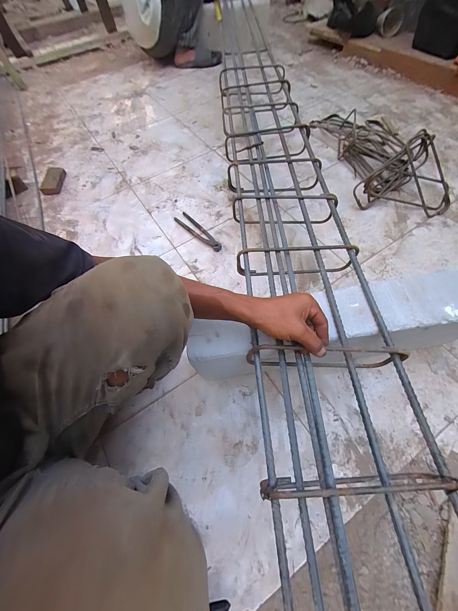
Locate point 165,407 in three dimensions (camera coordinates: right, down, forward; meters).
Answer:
(-0.149, 0.240, 0.546)

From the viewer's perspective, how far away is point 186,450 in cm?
50.6

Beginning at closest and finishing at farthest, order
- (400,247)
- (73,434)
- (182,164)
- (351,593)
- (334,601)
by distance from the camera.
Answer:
1. (351,593)
2. (73,434)
3. (334,601)
4. (400,247)
5. (182,164)

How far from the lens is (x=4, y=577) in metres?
0.123

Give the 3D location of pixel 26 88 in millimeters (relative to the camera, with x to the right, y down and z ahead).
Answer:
(-927, -990, 1063)

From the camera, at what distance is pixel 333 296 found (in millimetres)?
426

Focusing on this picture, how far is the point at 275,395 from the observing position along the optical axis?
1.804ft

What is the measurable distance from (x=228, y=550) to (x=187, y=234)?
0.788m

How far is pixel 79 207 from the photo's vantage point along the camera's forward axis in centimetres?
84.5

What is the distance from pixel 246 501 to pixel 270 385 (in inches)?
9.00

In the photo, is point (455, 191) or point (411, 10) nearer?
point (455, 191)

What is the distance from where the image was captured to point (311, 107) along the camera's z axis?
1217mm

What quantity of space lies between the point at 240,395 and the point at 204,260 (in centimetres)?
41.7

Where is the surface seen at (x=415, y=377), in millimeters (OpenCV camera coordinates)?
(439, 169, 547)

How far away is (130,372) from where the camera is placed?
0.693ft

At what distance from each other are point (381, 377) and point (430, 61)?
5.875 ft

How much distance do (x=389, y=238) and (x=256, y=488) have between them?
2.620ft

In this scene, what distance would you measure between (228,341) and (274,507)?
228 mm

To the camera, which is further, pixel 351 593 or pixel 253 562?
pixel 253 562

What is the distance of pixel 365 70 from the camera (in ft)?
4.641

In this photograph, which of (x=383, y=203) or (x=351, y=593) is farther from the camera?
(x=383, y=203)

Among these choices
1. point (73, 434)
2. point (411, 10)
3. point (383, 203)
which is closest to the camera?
point (73, 434)

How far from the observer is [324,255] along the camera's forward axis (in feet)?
2.408
